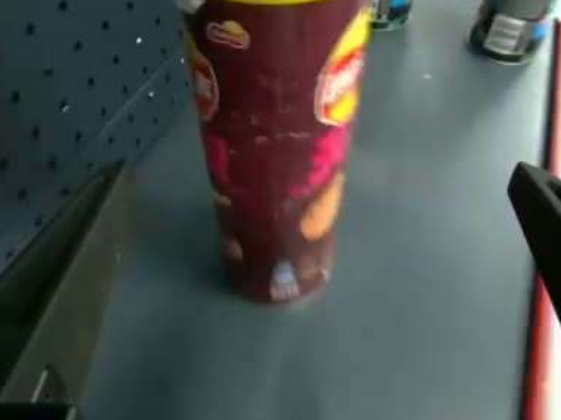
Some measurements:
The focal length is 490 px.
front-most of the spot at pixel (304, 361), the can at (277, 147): the can at (277, 147)
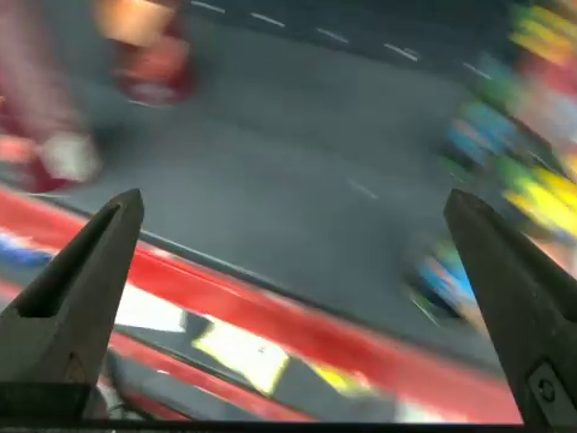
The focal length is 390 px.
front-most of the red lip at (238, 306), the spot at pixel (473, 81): the red lip at (238, 306)
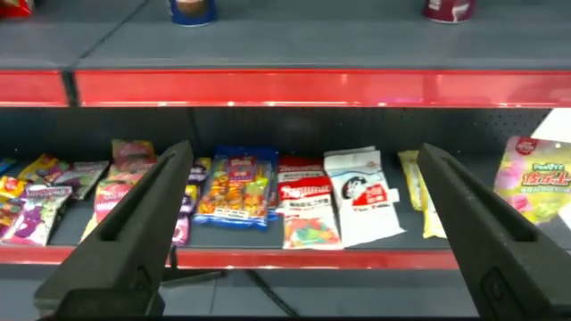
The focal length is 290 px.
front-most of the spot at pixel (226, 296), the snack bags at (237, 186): the snack bags at (237, 186)
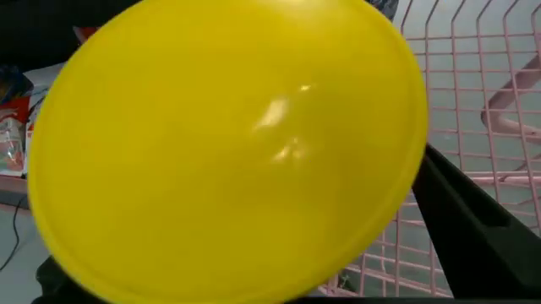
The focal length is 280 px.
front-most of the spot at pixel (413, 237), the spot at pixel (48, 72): the spot at pixel (48, 72)
